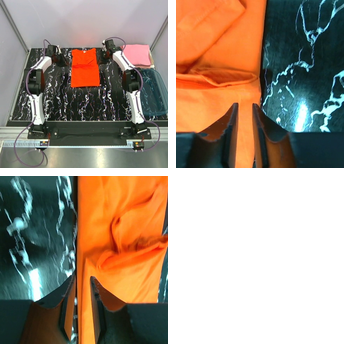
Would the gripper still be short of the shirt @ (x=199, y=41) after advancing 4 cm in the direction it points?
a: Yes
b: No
a
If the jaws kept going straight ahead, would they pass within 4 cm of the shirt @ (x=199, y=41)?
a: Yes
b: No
b
